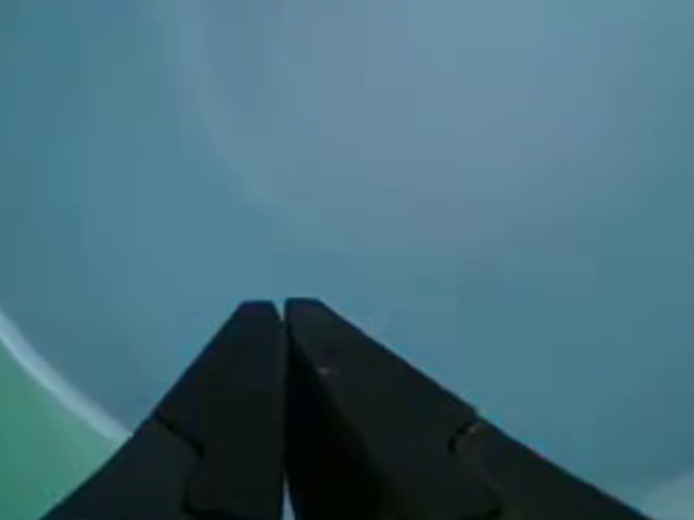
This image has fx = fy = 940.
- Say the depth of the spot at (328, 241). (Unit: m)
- It's 0.166 m away.
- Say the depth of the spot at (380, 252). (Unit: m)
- It's 0.166 m away.
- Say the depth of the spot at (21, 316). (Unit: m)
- It's 0.126 m away.
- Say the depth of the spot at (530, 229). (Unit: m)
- It's 0.167 m away.
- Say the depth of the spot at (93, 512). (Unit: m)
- It's 0.060 m away.
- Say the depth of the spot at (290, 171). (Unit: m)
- It's 0.169 m away.
